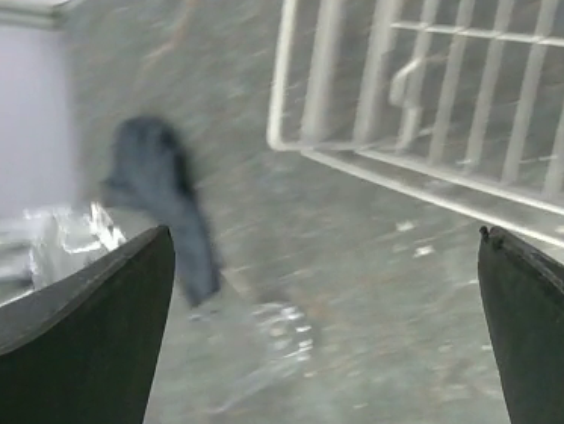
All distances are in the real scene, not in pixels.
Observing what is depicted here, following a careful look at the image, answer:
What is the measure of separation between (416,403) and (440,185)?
0.172 metres

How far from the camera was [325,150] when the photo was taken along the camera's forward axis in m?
0.505

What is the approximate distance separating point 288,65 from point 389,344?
25.8cm

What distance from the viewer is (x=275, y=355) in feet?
1.910

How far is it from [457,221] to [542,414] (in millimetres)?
322

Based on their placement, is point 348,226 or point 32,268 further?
point 348,226

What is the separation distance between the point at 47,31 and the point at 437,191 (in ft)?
2.487

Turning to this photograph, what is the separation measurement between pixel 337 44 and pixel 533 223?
0.217m

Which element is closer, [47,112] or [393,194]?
[393,194]

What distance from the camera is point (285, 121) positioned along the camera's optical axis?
541mm

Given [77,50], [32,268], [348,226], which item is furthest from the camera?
[77,50]

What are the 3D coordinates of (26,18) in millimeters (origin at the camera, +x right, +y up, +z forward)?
(-386, 293, 910)

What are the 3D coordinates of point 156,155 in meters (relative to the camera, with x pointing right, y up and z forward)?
(-0.136, 0.063, 0.658)

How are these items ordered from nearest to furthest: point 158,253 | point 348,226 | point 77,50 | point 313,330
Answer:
point 158,253 → point 348,226 → point 313,330 → point 77,50

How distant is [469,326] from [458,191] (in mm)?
97

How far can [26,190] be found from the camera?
917 millimetres

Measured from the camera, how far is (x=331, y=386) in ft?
1.735

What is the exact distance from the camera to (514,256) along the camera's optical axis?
120 mm

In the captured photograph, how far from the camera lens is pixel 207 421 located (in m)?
0.683

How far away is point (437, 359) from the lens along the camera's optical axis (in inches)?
17.35

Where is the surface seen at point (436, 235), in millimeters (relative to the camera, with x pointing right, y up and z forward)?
(114, -17, 430)

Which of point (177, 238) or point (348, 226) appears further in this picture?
point (177, 238)

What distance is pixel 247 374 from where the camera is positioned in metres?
0.621
